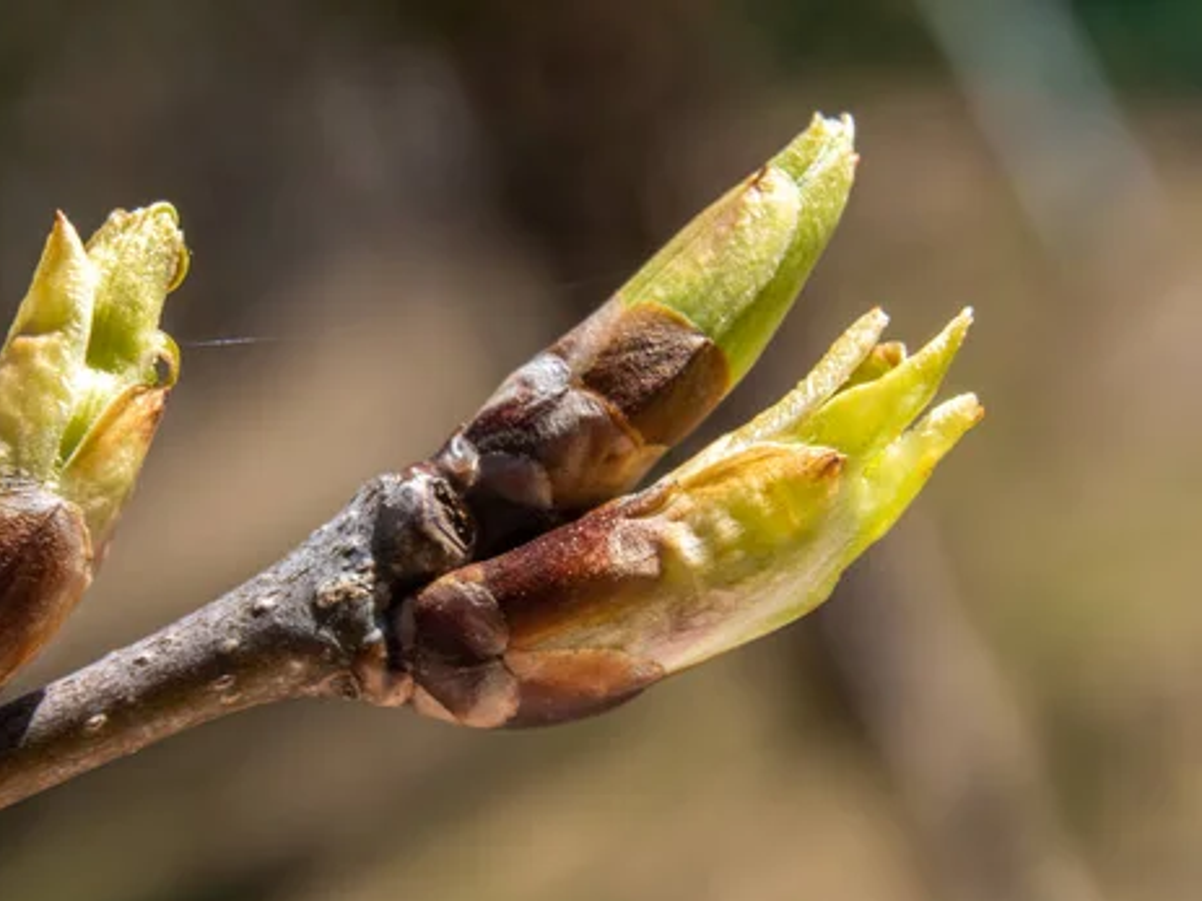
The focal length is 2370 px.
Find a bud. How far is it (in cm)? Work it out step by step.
Pixel: (694, 546)
Opposite edges: (419, 707), (969, 395)
Apparent size = √((969 - 419)² + (707 - 395)²) = 632 px
True size ≈ 1.6 cm
Depth = focal length × true size / apparent size = 2370 × 1.6 / 632 = 6.0 cm
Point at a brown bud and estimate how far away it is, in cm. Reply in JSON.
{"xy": [22, 492], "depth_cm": 5.8}
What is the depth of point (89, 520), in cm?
5.9
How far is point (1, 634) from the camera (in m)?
0.057
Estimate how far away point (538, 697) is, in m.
0.059
